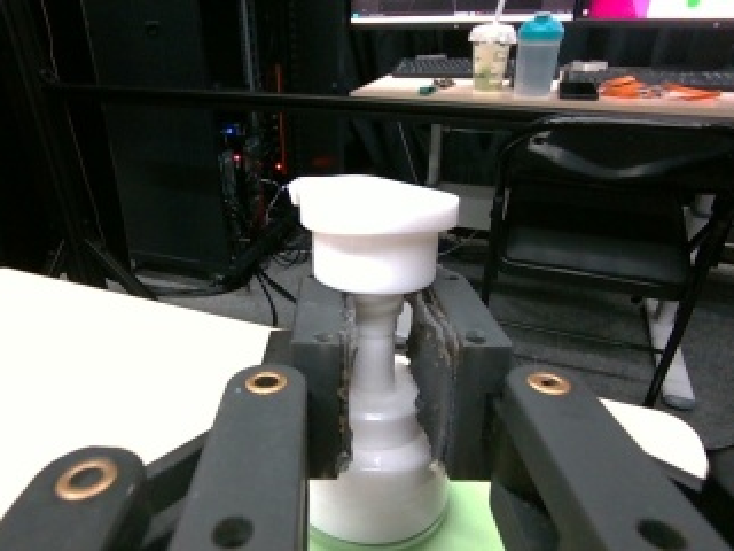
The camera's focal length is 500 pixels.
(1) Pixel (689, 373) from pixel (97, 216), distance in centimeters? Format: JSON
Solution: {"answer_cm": 181}
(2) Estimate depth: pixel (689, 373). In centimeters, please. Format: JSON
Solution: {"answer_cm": 144}
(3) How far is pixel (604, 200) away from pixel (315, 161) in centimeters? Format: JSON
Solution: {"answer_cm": 119}
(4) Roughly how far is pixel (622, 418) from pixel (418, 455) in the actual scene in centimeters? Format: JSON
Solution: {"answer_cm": 39}
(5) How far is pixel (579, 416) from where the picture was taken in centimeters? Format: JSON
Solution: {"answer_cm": 7}
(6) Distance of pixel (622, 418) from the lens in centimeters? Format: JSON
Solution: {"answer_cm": 42}
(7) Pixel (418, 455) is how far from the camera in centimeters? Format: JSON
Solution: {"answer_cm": 9}
